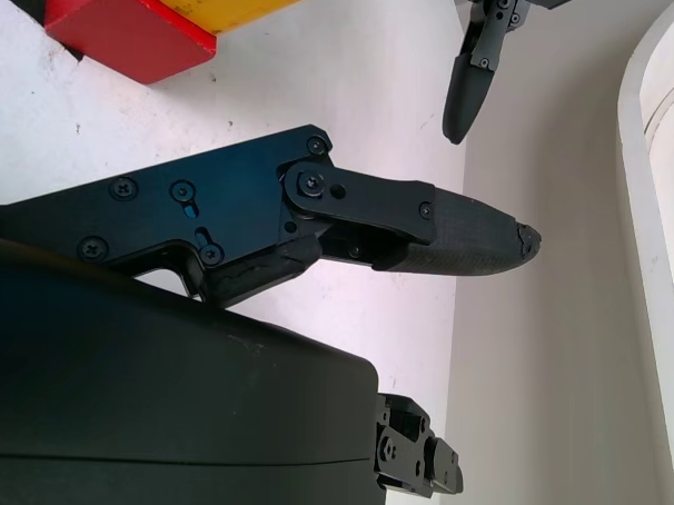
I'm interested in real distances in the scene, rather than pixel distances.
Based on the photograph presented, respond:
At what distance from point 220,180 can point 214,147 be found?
17.5 centimetres

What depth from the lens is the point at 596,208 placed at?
82.7cm

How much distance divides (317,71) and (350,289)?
0.181 metres

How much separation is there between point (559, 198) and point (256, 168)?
912 millimetres

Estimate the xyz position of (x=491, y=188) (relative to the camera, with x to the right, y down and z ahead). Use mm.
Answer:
(335, -139, 946)

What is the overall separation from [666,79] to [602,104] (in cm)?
11.3

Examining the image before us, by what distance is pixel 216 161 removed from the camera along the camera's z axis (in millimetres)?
85

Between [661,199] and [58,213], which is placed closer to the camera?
[58,213]

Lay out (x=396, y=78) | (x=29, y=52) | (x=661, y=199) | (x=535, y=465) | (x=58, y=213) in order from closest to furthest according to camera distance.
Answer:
(x=58, y=213) < (x=29, y=52) < (x=396, y=78) < (x=535, y=465) < (x=661, y=199)

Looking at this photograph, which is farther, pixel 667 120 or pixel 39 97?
pixel 667 120

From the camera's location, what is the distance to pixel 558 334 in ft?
2.490

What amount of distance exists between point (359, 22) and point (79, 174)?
33.7 centimetres

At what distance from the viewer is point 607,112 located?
2.963 feet

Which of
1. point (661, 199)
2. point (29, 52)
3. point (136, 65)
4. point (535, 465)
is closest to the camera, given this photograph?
point (29, 52)

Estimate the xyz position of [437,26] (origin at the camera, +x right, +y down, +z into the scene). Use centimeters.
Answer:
(15.4, -34.8, 66.8)

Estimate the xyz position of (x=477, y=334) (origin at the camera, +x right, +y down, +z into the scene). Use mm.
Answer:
(267, 155, 825)

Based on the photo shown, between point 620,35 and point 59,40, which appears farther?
point 620,35

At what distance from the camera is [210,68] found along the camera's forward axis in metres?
0.248

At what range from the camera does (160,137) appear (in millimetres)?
216

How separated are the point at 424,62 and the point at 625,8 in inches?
28.66

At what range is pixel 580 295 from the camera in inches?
30.33

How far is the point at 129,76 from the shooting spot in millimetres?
202

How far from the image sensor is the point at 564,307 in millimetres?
774
